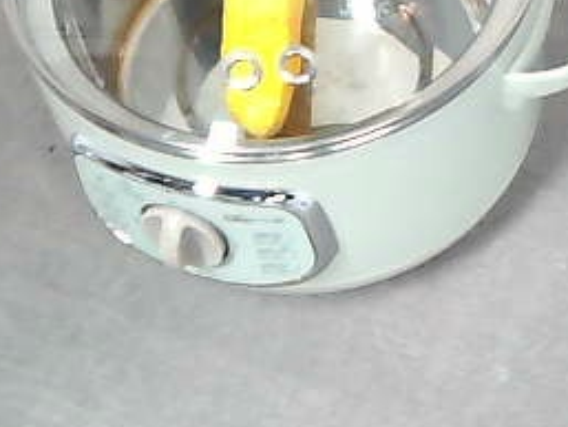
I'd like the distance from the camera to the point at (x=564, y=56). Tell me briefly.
About 56.2 cm.
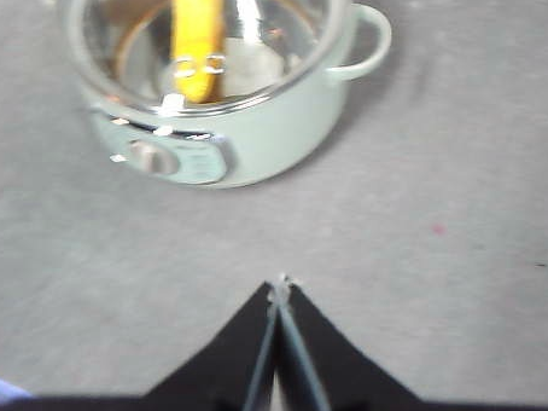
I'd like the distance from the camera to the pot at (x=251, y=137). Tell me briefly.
About 42.3 cm.
